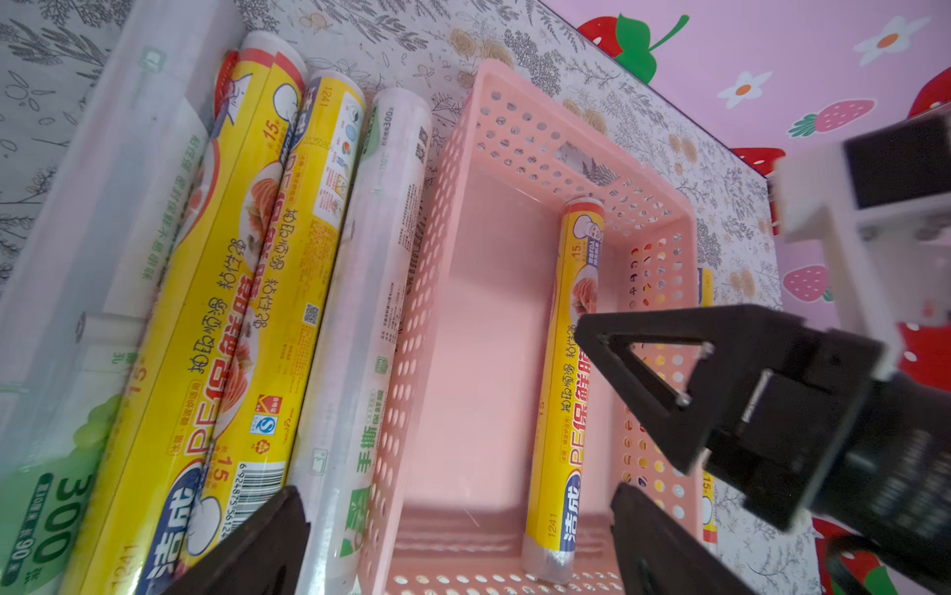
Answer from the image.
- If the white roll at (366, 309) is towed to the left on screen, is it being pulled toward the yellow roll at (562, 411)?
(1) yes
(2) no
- 2
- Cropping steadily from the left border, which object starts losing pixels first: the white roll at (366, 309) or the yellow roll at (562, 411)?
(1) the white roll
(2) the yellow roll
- 1
